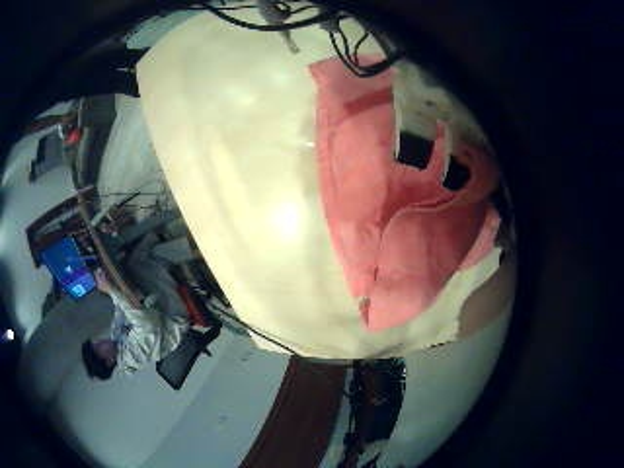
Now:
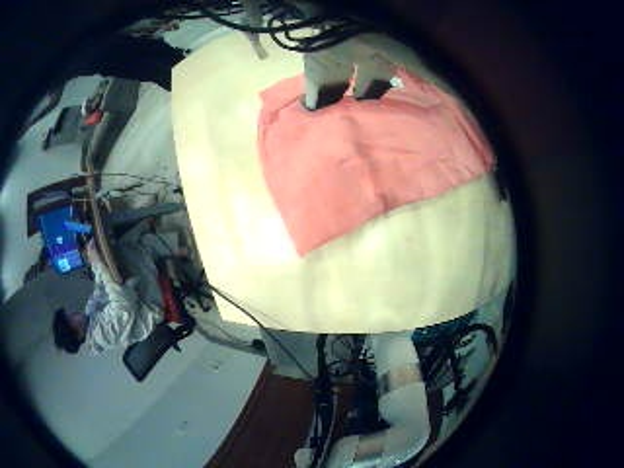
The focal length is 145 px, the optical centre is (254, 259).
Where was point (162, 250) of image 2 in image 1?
[175, 257]
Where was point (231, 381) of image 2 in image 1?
[261, 371]
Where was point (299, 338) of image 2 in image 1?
hidden
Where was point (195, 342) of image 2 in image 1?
[223, 339]
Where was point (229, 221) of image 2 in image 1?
[263, 272]
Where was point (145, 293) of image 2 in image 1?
[166, 308]
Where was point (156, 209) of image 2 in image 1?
[160, 219]
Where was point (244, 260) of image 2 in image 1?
[285, 310]
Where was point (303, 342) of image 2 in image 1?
hidden
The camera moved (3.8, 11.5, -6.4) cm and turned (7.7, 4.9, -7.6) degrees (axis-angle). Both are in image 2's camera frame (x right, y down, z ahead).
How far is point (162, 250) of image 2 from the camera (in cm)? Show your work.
Match in image 1: (175, 257)
Lens distortion: too large to triangulate
Depth ≈ 105.2 cm
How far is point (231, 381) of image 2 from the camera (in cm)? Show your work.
Match in image 1: (261, 371)
Lens distortion: too large to triangulate
Depth ≈ 121.9 cm
